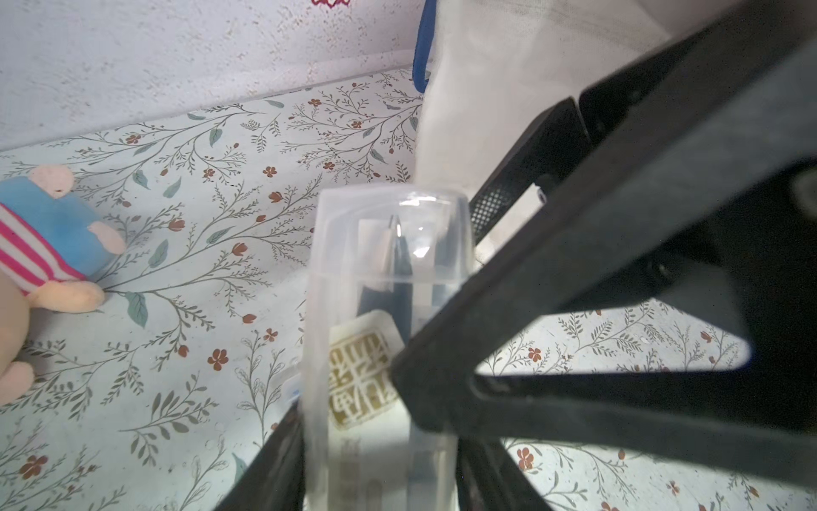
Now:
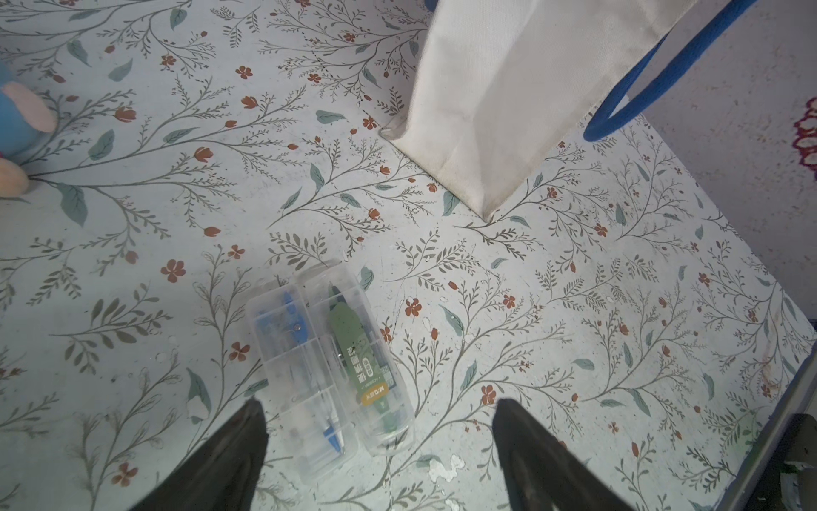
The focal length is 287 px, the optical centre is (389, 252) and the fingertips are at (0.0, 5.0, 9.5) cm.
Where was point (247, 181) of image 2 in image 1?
[276, 267]
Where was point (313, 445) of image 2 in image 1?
out of view
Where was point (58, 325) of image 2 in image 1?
[125, 420]
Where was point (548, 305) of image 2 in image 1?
[577, 354]
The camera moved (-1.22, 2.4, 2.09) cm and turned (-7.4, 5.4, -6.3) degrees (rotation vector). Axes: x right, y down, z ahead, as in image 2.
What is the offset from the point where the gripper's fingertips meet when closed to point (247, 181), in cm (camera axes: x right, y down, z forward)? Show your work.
Same point in image 1: (276, 267)
Lens distortion: small, but non-square pixels can throw off triangulation
Estimated depth ≈ 25.9 cm
Right of the camera ≈ -12.8 cm
Down from the camera ≈ -6.0 cm
Offset = (right, down, depth) - fingertips = (-12.8, -6.0, 25.9) - (0.0, 5.0, 9.5) = (-12.8, -11.0, 16.4) cm
If I closed now, would that point be between the fingertips? no
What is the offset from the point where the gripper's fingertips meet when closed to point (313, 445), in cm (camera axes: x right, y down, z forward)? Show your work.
Same point in image 1: out of view, so can't triangulate
Estimated depth ≈ 19.0 cm
Right of the camera ≈ -5.0 cm
Down from the camera ≈ 12.0 cm
Offset = (right, down, depth) - fingertips = (-5.0, 12.0, 19.0) - (0.0, 5.0, 9.5) = (-5.0, 7.0, 9.5) cm
If I closed now, would that point be between the fingertips? no
